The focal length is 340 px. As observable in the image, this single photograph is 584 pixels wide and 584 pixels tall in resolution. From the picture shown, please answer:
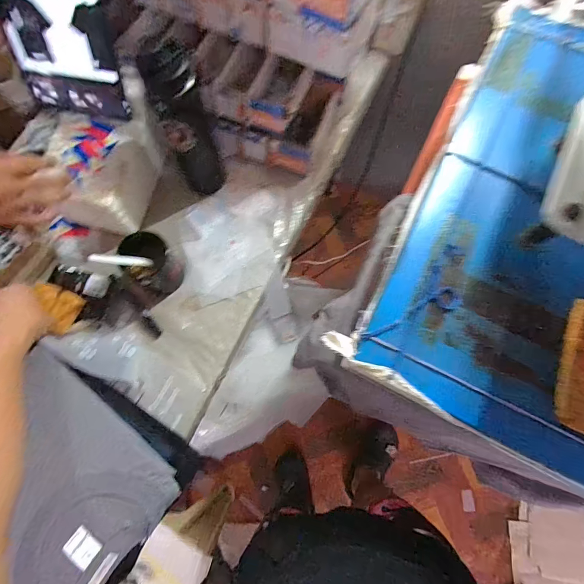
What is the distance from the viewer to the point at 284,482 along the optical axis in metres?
1.250

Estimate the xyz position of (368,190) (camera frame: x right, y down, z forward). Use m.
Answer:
(0.258, -0.340, 1.154)

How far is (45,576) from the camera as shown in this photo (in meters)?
0.373

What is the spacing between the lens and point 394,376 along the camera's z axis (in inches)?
14.29

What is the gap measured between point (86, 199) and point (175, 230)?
0.154m

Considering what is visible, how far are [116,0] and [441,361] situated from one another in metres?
0.713

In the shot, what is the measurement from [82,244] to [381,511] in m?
0.793

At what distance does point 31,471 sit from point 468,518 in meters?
1.416

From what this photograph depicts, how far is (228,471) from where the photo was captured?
1.208 meters

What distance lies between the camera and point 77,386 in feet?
1.479

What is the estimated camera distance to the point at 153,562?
0.807 metres

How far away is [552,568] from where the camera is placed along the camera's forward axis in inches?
45.18

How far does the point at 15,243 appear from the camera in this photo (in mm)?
632

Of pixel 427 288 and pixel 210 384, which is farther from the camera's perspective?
pixel 210 384

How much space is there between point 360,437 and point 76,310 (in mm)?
1069

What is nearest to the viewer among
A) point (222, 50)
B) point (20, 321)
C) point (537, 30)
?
point (20, 321)

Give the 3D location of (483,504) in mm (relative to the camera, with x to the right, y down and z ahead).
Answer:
(709, 784, 1268)

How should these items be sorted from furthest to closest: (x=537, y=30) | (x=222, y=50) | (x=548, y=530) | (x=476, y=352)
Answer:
1. (x=548, y=530)
2. (x=222, y=50)
3. (x=537, y=30)
4. (x=476, y=352)

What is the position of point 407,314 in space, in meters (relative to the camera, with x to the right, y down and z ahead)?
(0.129, 0.026, 0.384)

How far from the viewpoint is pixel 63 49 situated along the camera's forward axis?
0.521 meters

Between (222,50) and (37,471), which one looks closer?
(37,471)

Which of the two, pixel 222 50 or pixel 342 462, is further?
pixel 342 462

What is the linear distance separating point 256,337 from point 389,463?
729 mm
